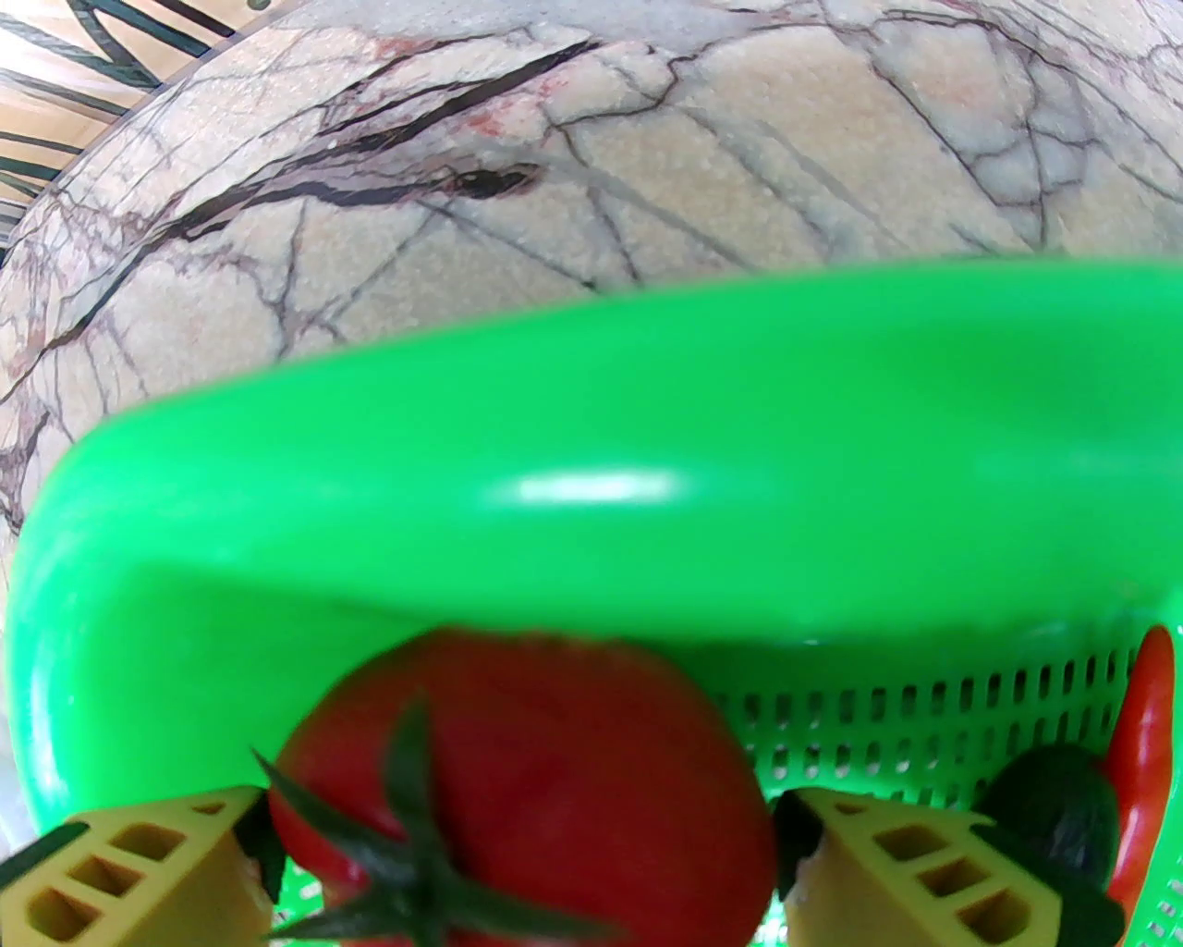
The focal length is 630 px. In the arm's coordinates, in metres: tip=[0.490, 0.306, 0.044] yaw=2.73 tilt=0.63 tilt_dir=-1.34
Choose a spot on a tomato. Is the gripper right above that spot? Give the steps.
Tomato: pixel (593, 791)
Going straight down, the gripper lands at: (548, 788)
Offset right in the picture ~ 0.013 m
Offset up in the picture ~ 0.009 m
Picture right, in the arm's axes = (cos(yaw), sin(yaw)) = (cos(2.73), sin(2.73)) = (-0.916, 0.400)
Picture up, in the arm's axes = (-sin(yaw), cos(yaw)) = (-0.400, -0.916)
Move = offset right * picture right + offset up * picture up = 0.013 * (-0.916, 0.400) + 0.009 * (-0.400, -0.916) = (-0.016, -0.003) m
New position = tip + move = (0.490, 0.306) + (-0.016, -0.003) = (0.474, 0.303) m
Length of the move = sqrt((-0.016)**2 + (-0.003)**2) = 0.016 m
Lined up (within 0.02 m)? 0.016 < 0.02, so yes
